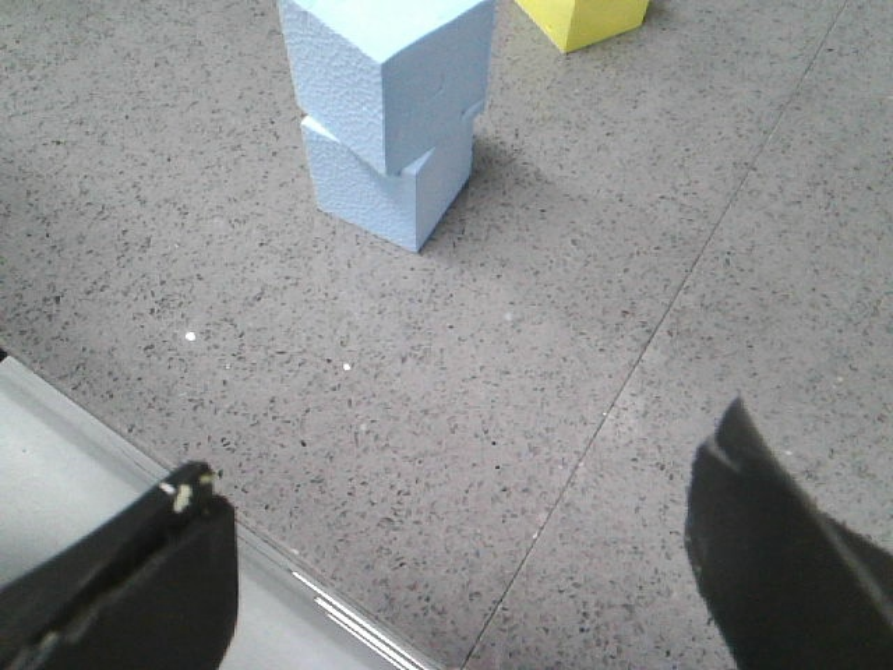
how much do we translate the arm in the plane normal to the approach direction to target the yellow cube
0.073 metres right, 0.090 metres up
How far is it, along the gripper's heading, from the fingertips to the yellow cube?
0.345 metres
